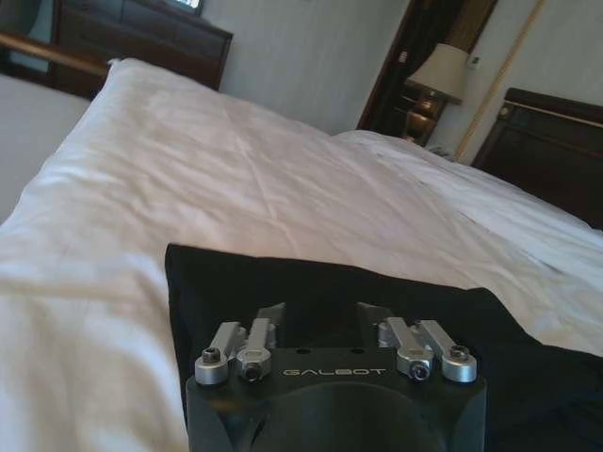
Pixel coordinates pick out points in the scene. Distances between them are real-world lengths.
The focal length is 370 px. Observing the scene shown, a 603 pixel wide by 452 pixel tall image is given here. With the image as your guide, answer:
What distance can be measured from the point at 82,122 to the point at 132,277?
2.140 ft

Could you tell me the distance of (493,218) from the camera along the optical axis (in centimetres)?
114.0

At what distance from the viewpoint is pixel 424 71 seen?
255.0 centimetres

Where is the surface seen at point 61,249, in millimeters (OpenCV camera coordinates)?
(-221, 16, 336)

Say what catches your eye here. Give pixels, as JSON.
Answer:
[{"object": "black fabric", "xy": [377, 292]}]

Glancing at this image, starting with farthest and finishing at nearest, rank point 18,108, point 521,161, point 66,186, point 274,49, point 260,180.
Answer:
1. point 274,49
2. point 521,161
3. point 18,108
4. point 260,180
5. point 66,186

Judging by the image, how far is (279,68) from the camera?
3.466 meters

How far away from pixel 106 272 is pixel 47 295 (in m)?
0.052

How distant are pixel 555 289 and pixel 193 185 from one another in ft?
2.470

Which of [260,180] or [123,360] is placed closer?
[123,360]

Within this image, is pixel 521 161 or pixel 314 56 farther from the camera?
pixel 314 56

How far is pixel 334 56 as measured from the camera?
3.568m

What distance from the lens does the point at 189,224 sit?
45.5 centimetres

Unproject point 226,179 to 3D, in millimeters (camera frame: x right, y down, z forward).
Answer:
(-132, -89, 639)

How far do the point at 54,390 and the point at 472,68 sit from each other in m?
3.071

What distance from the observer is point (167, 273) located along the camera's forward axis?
348 mm

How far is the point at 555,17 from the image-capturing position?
7.120ft

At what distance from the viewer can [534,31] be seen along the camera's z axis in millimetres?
2275
